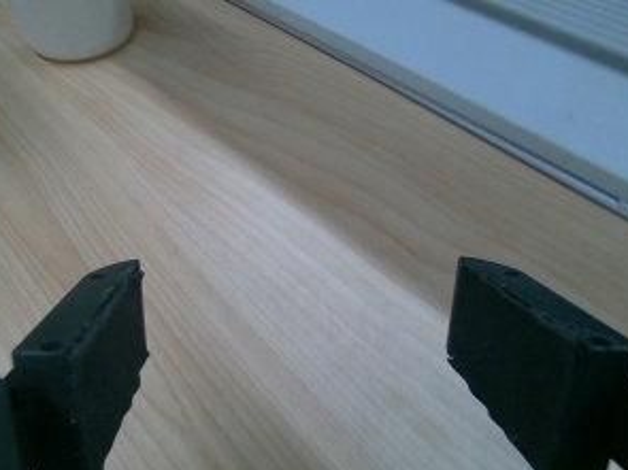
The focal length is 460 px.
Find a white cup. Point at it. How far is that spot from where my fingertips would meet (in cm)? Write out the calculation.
Where the fingertips would meet: pixel (293, 281), depth: about 11.2 cm
White cup: pixel (73, 28), depth: about 24.6 cm
Ahead = object depth - fingertip depth = 24.6 - 11.2 = 13.4 cm
Right of the fingertips: about -10.7 cm
Down from the fingertips: about -12.8 cm
Distance = sqrt(ahead^2 + right^2 + down^2) = sqrt(13.4^2 + (-10.7)^2 + (-12.8)^2) = 21.4 cm
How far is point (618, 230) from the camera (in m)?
0.191
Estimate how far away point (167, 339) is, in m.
0.164
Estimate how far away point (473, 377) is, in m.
0.091
